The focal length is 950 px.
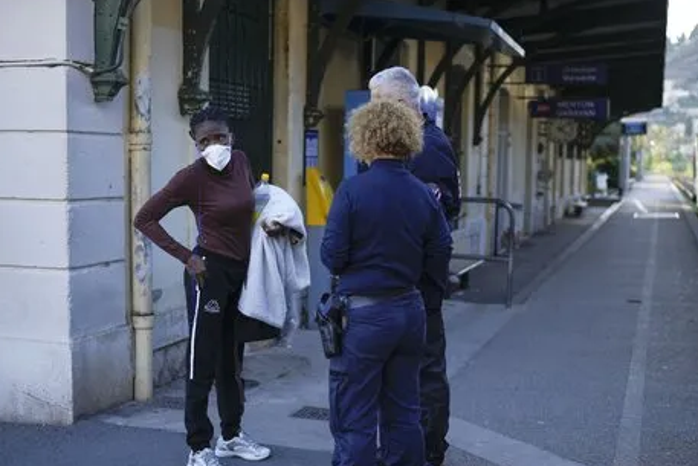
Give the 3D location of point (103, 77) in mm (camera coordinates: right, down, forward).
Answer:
(-1396, -885, 5447)

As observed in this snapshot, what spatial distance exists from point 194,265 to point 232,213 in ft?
1.03

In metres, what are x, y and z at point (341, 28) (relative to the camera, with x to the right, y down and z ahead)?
(-0.06, -1.73, 8.04)

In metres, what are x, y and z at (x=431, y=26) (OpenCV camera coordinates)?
(0.78, -1.96, 9.02)

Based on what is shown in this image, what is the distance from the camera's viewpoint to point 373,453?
152 inches

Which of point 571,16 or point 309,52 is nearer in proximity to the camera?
point 309,52

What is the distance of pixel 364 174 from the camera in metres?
3.82

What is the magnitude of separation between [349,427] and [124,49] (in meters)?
2.96

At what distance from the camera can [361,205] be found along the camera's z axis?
3.74 meters

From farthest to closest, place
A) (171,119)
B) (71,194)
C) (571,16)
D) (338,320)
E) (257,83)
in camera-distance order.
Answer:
1. (571,16)
2. (257,83)
3. (171,119)
4. (71,194)
5. (338,320)

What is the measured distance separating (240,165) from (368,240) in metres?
1.19

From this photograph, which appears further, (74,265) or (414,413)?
(74,265)

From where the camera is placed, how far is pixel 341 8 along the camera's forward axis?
8366 mm

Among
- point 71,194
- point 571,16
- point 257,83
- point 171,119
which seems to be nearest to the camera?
point 71,194

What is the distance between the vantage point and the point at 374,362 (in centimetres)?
381

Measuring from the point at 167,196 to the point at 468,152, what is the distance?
1070cm

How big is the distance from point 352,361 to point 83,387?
232cm

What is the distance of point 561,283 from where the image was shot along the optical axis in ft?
42.1

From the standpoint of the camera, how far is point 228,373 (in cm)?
469

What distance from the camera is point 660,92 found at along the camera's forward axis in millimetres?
26946

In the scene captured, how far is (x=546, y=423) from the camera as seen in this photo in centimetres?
576

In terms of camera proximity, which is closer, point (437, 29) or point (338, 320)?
point (338, 320)

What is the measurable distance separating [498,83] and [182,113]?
940 centimetres
